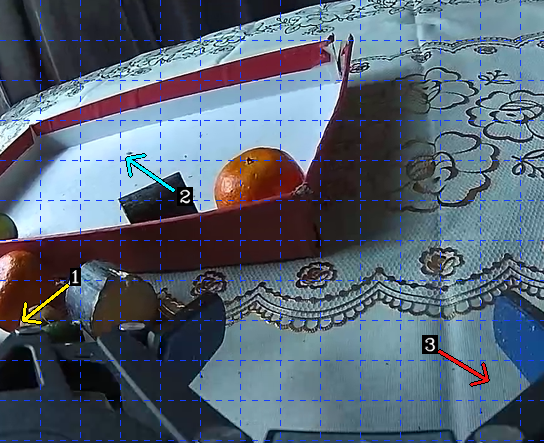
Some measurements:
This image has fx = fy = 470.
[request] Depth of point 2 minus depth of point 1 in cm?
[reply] 15.4 centimetres
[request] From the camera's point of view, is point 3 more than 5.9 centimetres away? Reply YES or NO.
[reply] YES
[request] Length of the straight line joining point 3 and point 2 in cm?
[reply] 30.1 centimetres
